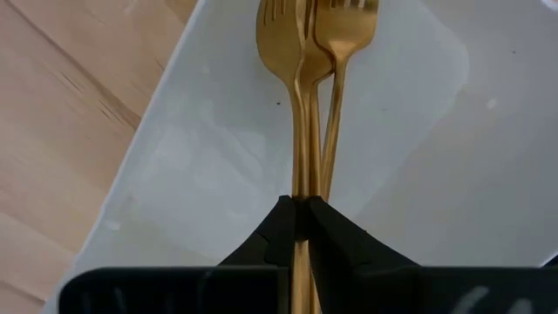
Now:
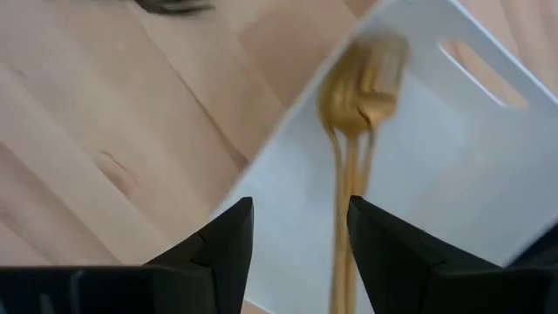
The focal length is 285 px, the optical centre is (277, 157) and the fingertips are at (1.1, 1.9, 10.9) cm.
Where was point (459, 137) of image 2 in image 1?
[460, 78]
